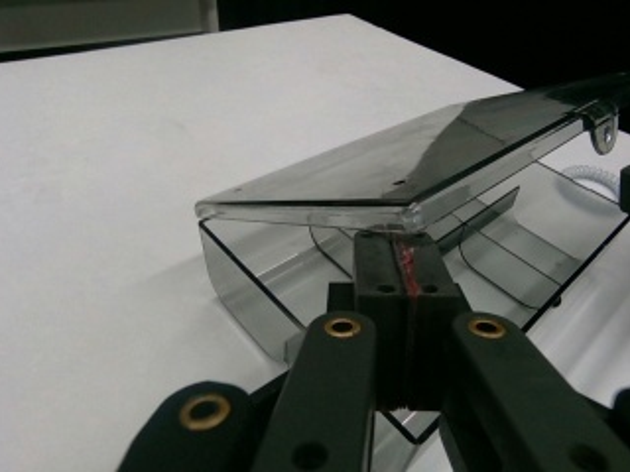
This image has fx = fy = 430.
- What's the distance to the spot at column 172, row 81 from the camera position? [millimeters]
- About 381 mm.
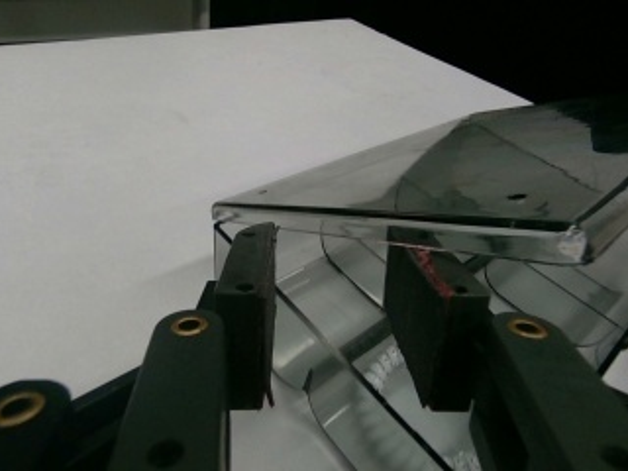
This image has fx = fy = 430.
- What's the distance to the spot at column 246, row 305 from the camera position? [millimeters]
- About 73 mm.
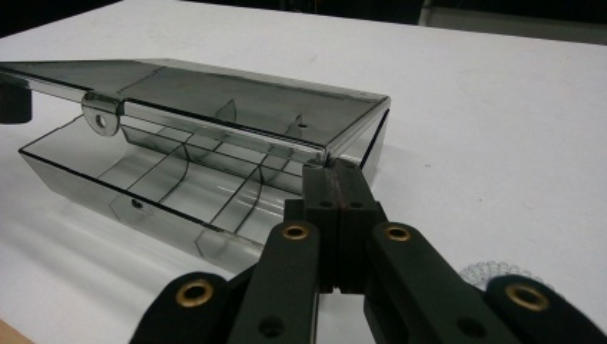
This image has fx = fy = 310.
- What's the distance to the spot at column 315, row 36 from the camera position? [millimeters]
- About 420 mm.
